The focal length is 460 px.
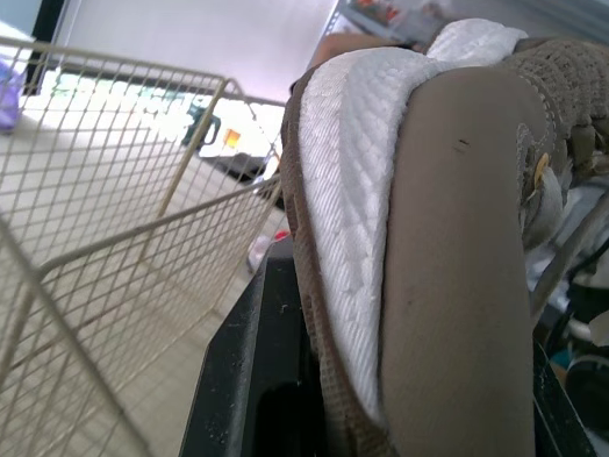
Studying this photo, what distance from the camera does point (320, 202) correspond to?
0.211 ft

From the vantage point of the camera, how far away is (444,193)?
6.2 cm

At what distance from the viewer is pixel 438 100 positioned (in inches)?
2.77

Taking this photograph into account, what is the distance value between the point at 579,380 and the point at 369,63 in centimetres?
44.9

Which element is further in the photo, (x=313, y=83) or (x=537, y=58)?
(x=537, y=58)

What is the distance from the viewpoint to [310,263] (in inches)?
2.51

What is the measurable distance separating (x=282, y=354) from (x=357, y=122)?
0.035 meters

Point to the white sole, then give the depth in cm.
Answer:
(346,220), 6.3 cm

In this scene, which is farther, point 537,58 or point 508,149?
point 537,58

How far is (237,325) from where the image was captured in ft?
0.225

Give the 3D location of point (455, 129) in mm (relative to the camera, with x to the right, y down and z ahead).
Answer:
(22, -15, 67)

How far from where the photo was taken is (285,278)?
0.072 meters

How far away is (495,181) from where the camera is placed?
66 millimetres

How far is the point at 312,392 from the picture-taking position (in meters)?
0.063

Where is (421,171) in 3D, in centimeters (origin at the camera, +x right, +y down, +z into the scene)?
(1.6, -0.8, 6.4)

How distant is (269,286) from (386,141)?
0.028m
